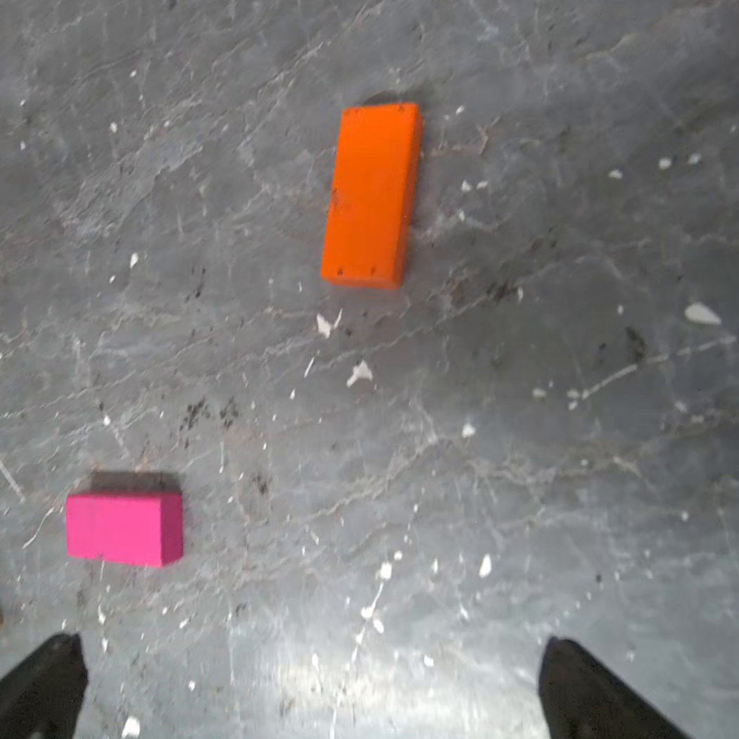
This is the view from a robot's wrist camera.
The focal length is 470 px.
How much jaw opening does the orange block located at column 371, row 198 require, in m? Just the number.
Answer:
0.031
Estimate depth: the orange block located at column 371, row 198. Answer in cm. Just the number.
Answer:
17.6
